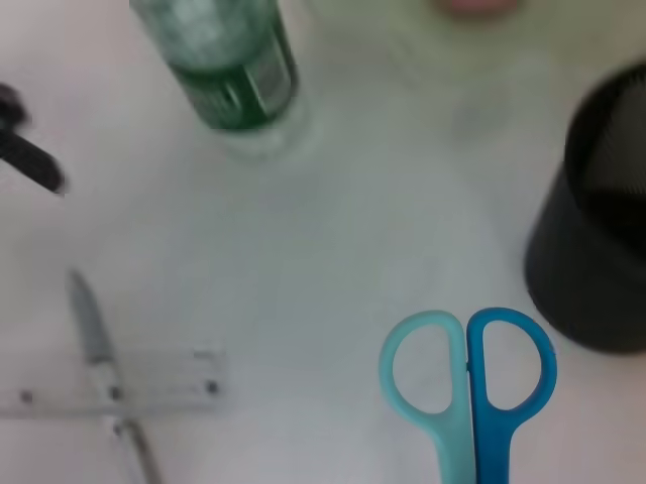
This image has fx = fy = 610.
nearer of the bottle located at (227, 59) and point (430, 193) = bottle located at (227, 59)
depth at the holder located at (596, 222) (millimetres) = 198
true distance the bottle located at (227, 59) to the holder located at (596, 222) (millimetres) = 161
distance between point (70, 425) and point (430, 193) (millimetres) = 215
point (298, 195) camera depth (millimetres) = 328
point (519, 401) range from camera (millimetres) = 278
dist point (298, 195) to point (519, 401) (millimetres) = 150
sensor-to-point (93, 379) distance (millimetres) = 303
